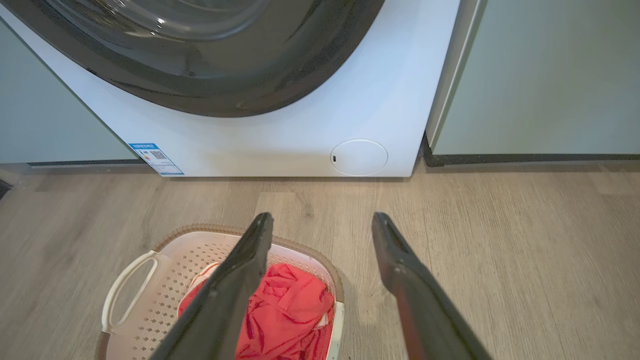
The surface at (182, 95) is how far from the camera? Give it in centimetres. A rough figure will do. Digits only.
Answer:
36
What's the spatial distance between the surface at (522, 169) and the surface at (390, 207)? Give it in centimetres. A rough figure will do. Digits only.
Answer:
32
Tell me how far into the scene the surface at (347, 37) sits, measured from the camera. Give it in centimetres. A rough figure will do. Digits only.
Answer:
26
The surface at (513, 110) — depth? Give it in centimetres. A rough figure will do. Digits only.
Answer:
39
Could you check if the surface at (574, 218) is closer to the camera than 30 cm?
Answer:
No
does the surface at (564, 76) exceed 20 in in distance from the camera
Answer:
No
